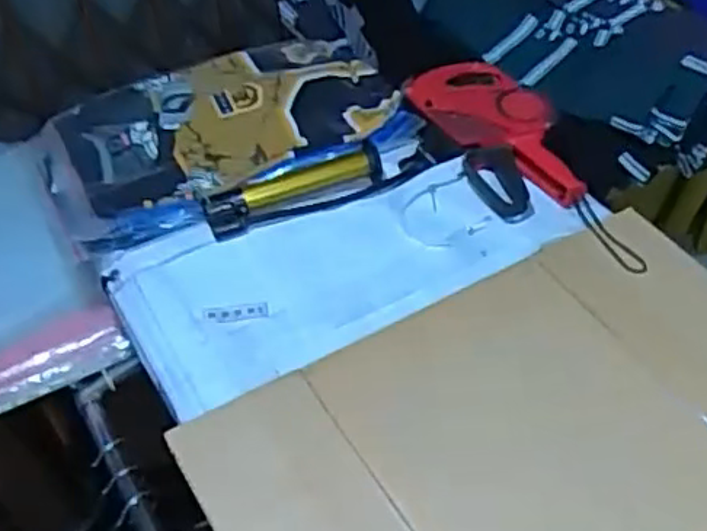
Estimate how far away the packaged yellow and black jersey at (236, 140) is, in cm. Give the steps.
Edges: (57, 209), (372, 64)
Actual size ≈ 40.0 cm
Apparent size = √((372 - 57)² + (209 - 64)²) = 347 px
Focal length ≈ 840 px
Depth = focal length × actual size / apparent size = 840 × 40.0 / 347 = 96.8 cm
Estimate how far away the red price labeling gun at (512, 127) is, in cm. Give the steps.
Edges: (407, 82), (585, 195)
Actual size ≈ 22.6 cm
Apparent size = √((585 - 407)² + (195 - 82)²) = 211 px
Depth = focal length × actual size / apparent size = 840 × 22.6 / 211 = 90.0 cm
